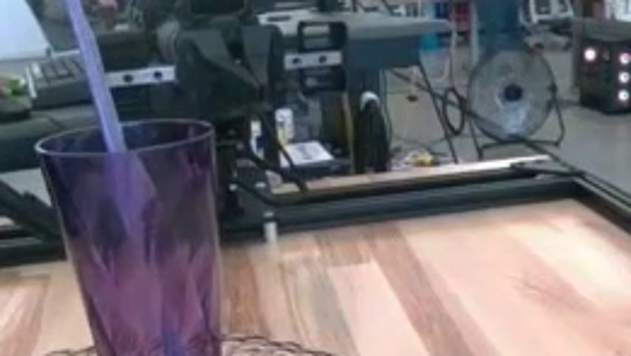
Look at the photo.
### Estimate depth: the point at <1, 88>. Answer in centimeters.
124.4cm

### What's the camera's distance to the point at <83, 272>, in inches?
16.1in

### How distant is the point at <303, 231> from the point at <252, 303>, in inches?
6.8in

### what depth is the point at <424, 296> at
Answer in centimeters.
58.0cm

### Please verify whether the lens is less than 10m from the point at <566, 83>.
yes

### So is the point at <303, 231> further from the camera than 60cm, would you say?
yes

